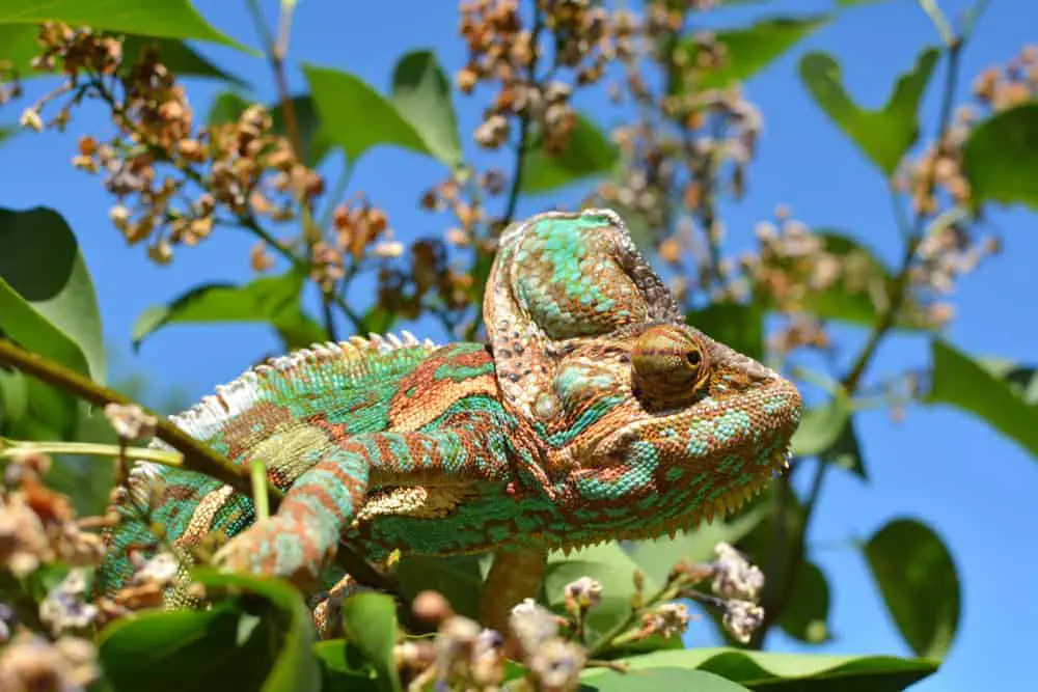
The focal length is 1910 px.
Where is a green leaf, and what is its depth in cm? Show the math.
Location: (238, 308)
Opposite edges: (140, 314), (300, 308)
Span in pixels = sqrt((300 - 140)^2 + (314 - 308)^2) = 160 px
True span: about 3.3 cm
Depth = focal length * true span / span in pixels = 1910 * 3.3 / 160 = 39.4 cm
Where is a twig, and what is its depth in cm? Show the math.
Location: (863, 359)
Opposite edges: (759, 645), (962, 35)
Span in pixels = sqrt((962 - 759)^2 + (645 - 35)^2) = 643 px
True span: about 15.0 cm
Depth = focal length * true span / span in pixels = 1910 * 15.0 / 643 = 44.6 cm
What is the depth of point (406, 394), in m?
0.315
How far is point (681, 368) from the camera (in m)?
0.298
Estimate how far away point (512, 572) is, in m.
0.330
